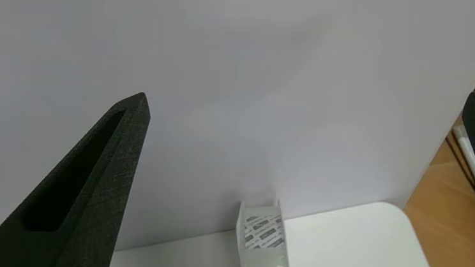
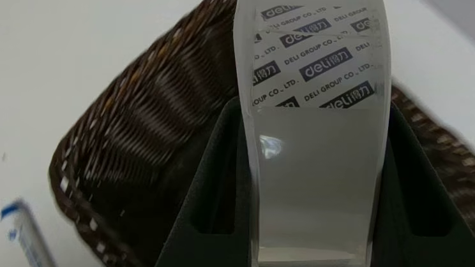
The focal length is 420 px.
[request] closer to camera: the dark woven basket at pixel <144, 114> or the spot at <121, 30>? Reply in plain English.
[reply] The dark woven basket at pixel <144, 114>, by the look of it.
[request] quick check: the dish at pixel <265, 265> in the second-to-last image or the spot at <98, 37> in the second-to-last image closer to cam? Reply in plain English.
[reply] The spot at <98, 37> in the second-to-last image is closest.
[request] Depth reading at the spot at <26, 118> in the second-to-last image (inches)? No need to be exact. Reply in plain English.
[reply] I'd estimate 10 inches.
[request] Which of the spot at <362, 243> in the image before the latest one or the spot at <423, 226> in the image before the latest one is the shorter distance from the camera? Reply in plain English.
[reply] Closer: the spot at <362, 243> in the image before the latest one
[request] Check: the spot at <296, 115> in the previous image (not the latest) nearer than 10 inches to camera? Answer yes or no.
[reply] no
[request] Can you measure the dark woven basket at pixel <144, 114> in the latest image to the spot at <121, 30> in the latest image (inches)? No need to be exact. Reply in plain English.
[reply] Just about 6 inches.
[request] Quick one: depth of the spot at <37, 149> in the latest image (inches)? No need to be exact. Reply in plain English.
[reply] I'd say 14 inches.
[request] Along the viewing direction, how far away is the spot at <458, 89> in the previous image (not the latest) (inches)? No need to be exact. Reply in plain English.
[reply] Roughly 12 inches from the viewpoint.
